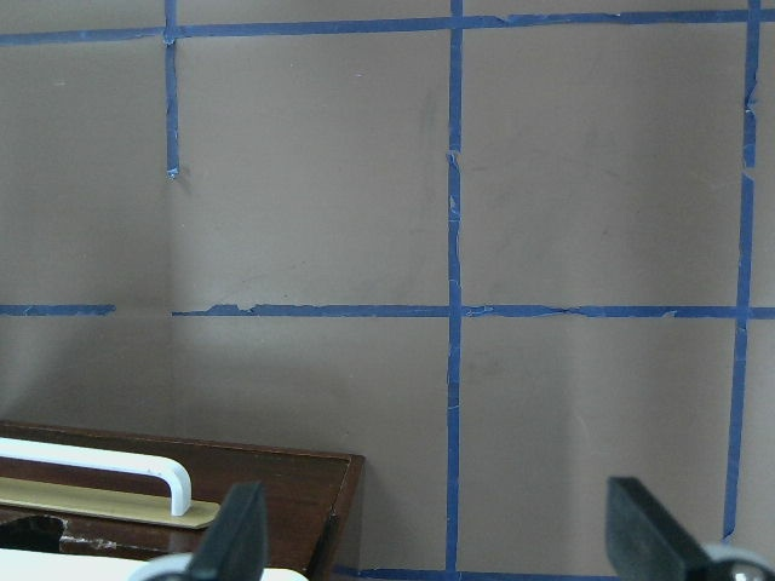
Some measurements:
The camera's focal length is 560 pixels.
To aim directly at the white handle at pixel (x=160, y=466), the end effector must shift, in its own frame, down.
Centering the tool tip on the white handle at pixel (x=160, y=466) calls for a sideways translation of 15.1 cm left.
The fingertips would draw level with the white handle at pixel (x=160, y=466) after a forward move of 17.3 cm.
